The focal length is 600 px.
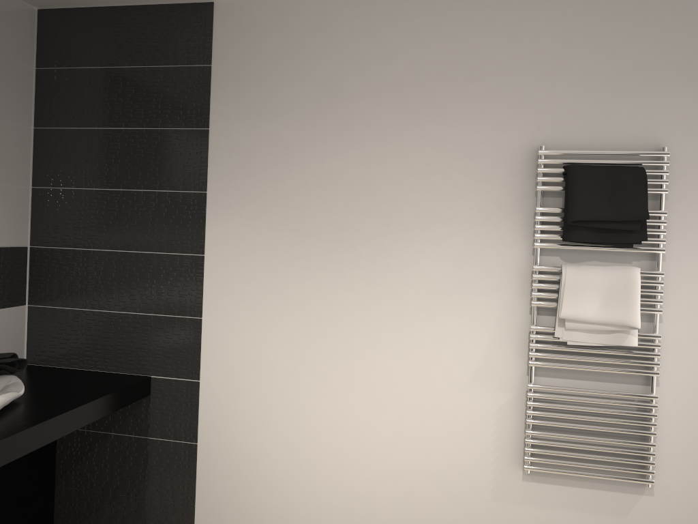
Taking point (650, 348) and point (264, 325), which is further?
point (264, 325)

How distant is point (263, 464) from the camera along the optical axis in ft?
8.64

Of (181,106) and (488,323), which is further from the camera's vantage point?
(181,106)

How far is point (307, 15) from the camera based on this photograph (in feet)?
8.47

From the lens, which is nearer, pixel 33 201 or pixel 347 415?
pixel 347 415

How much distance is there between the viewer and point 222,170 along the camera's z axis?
2.66 meters

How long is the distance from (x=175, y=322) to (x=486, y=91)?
65.7 inches

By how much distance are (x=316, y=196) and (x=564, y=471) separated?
147 cm

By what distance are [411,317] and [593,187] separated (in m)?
0.86

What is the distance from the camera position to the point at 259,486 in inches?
104

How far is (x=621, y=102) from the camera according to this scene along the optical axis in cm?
233

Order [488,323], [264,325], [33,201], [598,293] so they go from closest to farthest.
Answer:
[598,293]
[488,323]
[264,325]
[33,201]

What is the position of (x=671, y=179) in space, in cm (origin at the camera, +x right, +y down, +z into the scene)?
(122, -24, 229)

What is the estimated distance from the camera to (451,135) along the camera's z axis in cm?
246

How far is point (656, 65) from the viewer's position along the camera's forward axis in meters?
2.30

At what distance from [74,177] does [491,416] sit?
7.01 ft

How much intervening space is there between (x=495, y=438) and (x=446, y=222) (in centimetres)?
89

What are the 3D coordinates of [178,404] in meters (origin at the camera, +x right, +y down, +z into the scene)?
(-0.76, 0.73, 2.71)

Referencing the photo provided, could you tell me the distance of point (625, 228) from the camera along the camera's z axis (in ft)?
7.30

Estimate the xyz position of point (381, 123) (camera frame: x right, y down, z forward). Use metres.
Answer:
(0.13, -0.49, 2.52)

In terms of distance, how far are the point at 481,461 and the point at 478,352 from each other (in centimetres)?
44

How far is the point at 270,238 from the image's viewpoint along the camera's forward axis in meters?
2.62

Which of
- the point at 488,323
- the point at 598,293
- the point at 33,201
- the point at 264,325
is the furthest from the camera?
the point at 33,201
